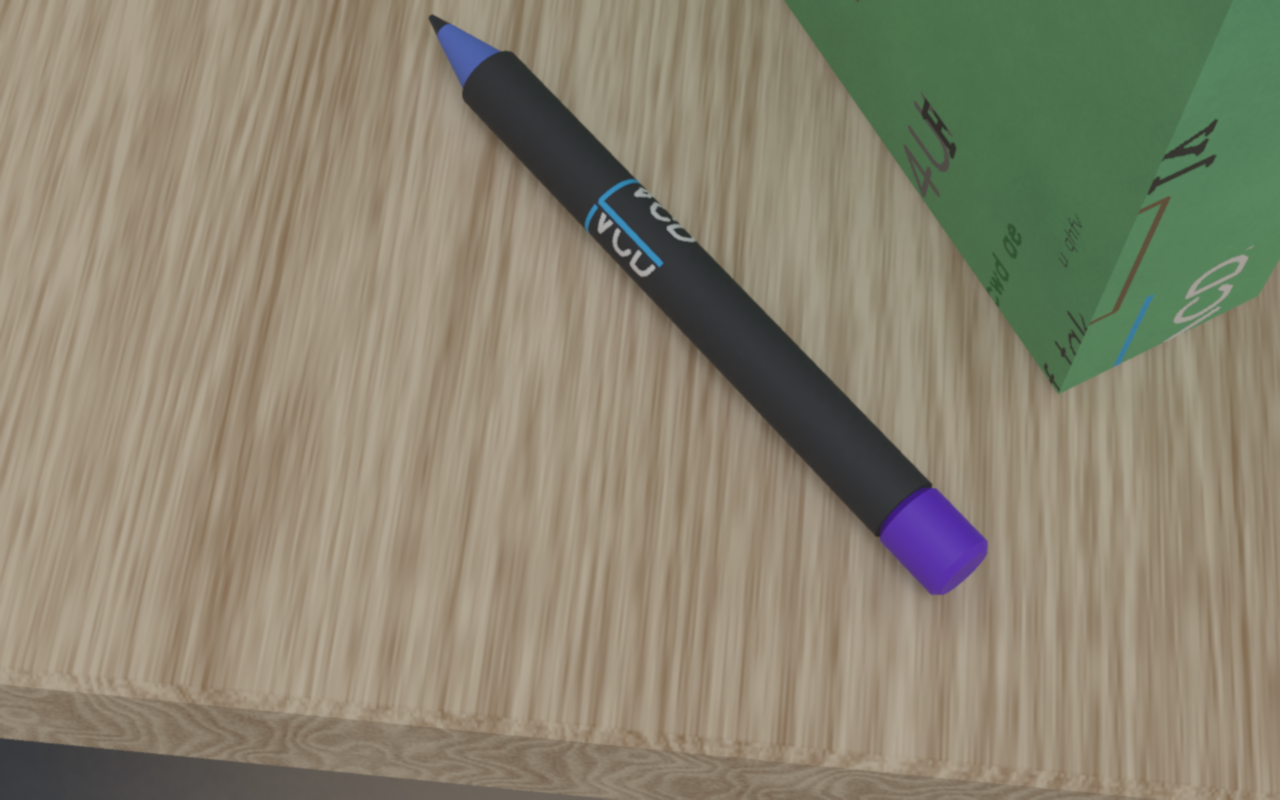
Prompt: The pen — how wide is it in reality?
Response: 0.010 m.

